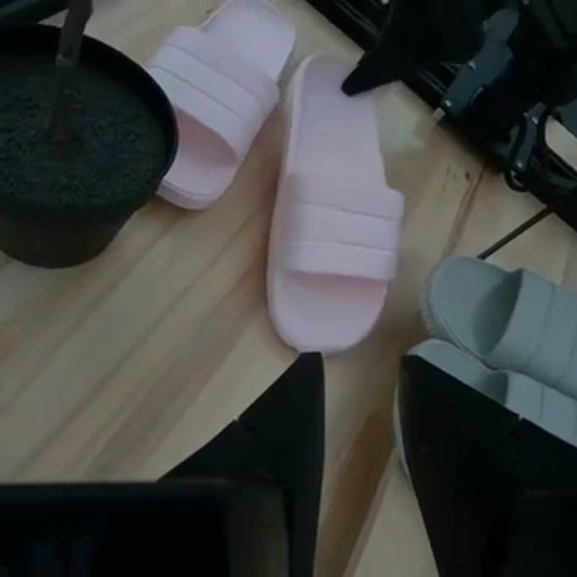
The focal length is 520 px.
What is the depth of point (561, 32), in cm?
48.8
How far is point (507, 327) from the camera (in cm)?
36.0
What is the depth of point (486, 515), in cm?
6.5
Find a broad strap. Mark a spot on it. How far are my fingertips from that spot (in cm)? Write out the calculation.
Where the fingertips would meet: at (364, 384), depth ≈ 11.0 cm
Broad strap: at (218, 88), depth ≈ 38.7 cm
Forward = object depth − fingertip depth = 38.7 − 11.0 = 27.7 cm
Right of the fingertips ≈ -8.3 cm
Down from the fingertips ≈ -17.2 cm
Total distance = √(forward² + right² + down²) = √(27.7² + (-8.3)² + (-17.2)²) = 33.6 cm
